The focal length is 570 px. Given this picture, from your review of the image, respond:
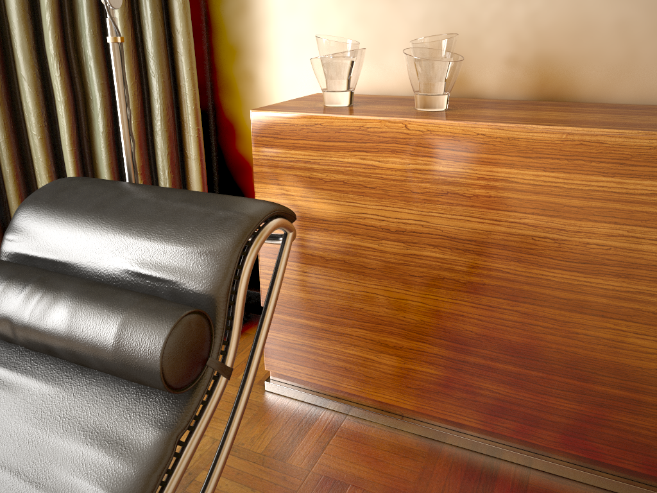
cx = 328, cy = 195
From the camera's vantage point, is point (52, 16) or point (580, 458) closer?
point (580, 458)

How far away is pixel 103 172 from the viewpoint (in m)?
1.85

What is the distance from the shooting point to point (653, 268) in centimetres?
121

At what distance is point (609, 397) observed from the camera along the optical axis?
1.33 m

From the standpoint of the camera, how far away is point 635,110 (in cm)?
141

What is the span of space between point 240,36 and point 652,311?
150 cm

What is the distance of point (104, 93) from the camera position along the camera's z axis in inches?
70.1

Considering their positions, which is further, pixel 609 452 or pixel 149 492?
pixel 609 452

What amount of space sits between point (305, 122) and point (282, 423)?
2.89 ft

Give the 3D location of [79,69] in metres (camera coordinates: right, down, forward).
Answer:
(-0.79, -0.40, 1.81)

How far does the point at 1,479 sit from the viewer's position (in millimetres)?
880

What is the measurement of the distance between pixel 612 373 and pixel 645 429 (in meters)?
0.15

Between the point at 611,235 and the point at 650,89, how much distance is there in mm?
519

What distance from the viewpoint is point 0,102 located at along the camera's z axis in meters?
1.74

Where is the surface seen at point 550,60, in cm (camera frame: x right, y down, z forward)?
(62, -38, 159)

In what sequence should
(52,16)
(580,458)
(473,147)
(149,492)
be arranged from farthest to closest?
(52,16) > (580,458) > (473,147) > (149,492)

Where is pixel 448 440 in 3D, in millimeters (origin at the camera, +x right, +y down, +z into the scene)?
(330, 674, 1562)

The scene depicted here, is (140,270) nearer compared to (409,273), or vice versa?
(140,270)

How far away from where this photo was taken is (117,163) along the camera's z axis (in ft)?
6.11

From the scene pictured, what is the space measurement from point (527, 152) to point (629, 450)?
75cm

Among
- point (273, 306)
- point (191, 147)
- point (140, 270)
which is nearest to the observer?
point (140, 270)

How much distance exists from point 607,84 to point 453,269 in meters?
0.68

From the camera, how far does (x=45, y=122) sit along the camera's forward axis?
1.79m
